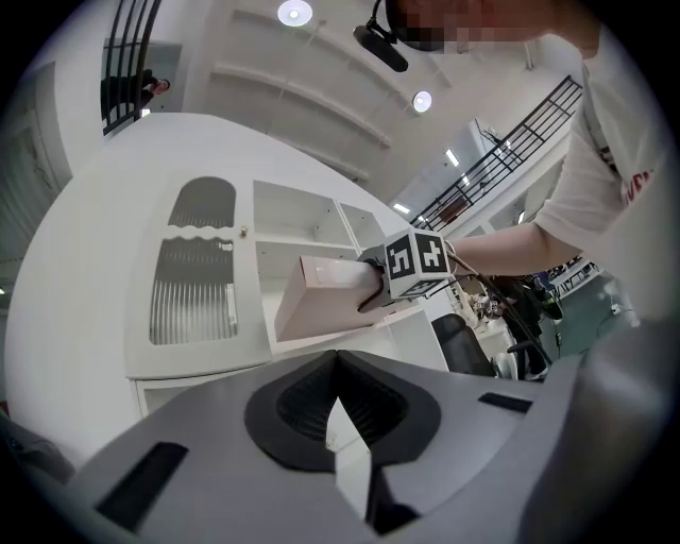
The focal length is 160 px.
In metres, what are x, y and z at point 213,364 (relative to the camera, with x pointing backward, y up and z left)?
(-0.214, -0.164, 0.223)

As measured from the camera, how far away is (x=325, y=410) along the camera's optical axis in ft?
0.294

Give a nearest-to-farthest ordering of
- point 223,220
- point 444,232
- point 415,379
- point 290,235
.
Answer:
1. point 415,379
2. point 223,220
3. point 290,235
4. point 444,232

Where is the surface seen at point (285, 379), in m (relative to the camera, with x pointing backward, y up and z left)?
(-0.069, -0.054, 0.027)

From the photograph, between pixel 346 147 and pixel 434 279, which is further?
pixel 346 147

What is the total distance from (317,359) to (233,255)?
0.352 m

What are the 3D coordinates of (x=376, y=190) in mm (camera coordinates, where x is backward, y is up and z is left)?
(-5149, 2817, -1267)

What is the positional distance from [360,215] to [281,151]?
3.592 ft

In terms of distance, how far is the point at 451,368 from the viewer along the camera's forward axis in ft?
2.801

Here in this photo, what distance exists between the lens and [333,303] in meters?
0.269

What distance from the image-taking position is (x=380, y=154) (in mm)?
4375

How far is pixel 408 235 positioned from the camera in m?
0.184

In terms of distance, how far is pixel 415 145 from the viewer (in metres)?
3.954

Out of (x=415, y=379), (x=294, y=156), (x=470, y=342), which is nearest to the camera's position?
(x=415, y=379)

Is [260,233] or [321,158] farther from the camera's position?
[321,158]

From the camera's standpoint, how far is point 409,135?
3.761 m

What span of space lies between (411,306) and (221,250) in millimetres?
758

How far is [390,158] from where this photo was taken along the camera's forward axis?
443.8cm

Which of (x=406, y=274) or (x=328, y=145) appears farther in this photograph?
(x=328, y=145)

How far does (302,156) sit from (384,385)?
183.5 centimetres

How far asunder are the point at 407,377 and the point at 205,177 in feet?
2.218

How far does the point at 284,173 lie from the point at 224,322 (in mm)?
1137

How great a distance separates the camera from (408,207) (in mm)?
5717
